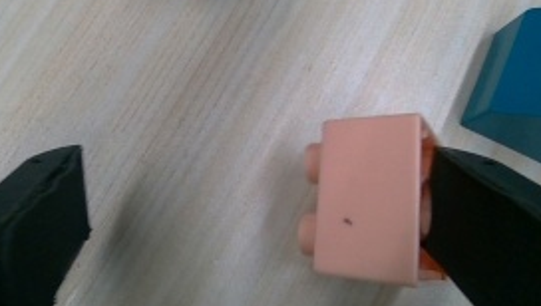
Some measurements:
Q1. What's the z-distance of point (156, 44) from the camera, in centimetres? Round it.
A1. 12

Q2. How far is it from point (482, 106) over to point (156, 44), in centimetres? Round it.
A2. 9

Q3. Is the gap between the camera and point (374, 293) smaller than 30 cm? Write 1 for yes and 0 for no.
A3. 1

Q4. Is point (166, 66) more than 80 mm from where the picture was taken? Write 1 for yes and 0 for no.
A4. 1

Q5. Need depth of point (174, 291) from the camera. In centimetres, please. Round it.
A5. 11

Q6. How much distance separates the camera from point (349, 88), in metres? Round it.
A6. 0.12

